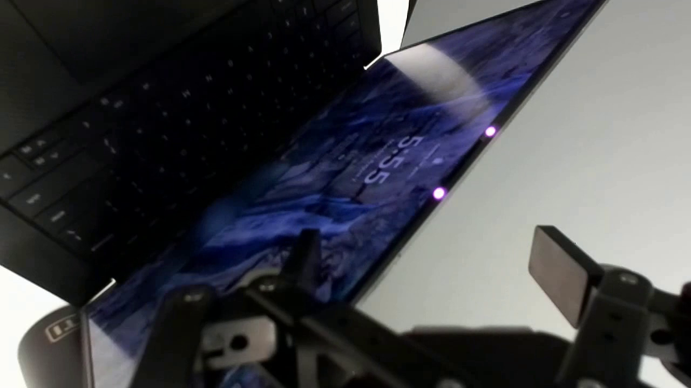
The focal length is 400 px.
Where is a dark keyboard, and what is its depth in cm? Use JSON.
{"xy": [111, 178], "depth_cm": 25.4}
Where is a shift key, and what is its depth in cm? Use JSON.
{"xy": [36, 197], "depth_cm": 22.6}
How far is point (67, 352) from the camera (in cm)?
26.5
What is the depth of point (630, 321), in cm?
9.0
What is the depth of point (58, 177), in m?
0.230
